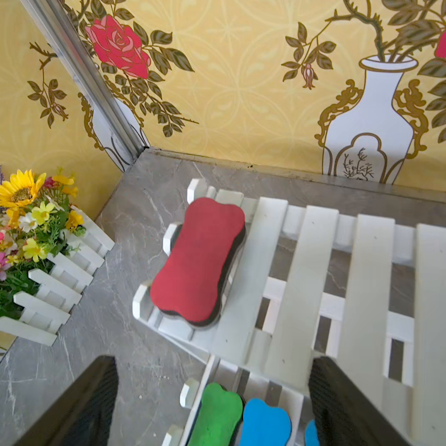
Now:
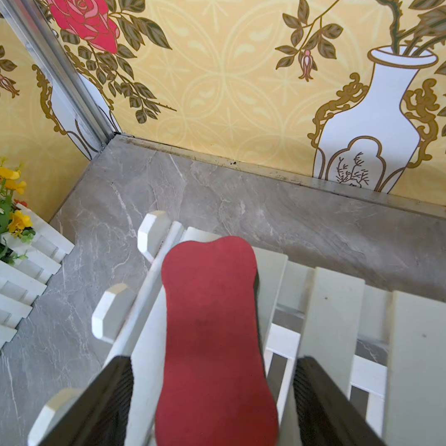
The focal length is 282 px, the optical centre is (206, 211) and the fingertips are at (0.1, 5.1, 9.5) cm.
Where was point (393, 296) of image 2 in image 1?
[357, 220]
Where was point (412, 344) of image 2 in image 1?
[367, 243]
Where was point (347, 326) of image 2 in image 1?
[326, 238]
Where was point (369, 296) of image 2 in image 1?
[341, 221]
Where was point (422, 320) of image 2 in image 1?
[374, 230]
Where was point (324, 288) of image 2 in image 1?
[311, 218]
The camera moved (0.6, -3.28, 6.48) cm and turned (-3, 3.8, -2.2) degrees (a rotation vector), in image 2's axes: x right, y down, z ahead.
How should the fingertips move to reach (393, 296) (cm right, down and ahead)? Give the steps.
In image 1: (357, 220)
Lens distortion: small
Corrected for the turn = (357, 220) rotated by (3, -3.8, 2.2) degrees = (333, 210)
Disparity in y = 210 - 296 = -86 px
Pixels from centre = 210 - 211 = -1 px
Depth = (focal length · move down - pixels from centre · move ahead) / disparity = (282 · (-3.28) - (-1) · 6.48) / (-86) = (-924.96 - (-6.48)) / (-86) = -918.48 / (-86) = 10.7 cm
Right of the camera ≈ 7.1 cm
Down from the camera ≈ 3.0 cm
From the fingertips = (right, down, depth) - fingertips = (7.1, 3.0, 10.7) - (0.1, 5.1, 9.5) = (7.0, -2.1, 1.2) cm
Between the fingers? no
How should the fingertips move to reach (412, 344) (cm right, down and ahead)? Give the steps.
In image 1: (367, 243)
Lens distortion: small
Corrected for the turn = (367, 243) rotated by (3, -3.8, 2.2) degrees = (341, 233)
Disparity in y = 233 - 344 = -111 px
Pixels from centre = 233 - 211 = 22 px
Depth = (focal length · move down - pixels from centre · move ahead) / disparity = (282 · (-3.28) - 22 · 6.48) / (-111) = (-924.96 - 142.56) / (-111) = -1067.52 / (-111) = 9.6 cm
Right of the camera ≈ 7.1 cm
Down from the camera ≈ 4.3 cm
From the fingertips = (right, down, depth) - fingertips = (7.1, 4.3, 9.6) - (0.1, 5.1, 9.5) = (7.0, -0.8, 0.1) cm
Between the fingers? no
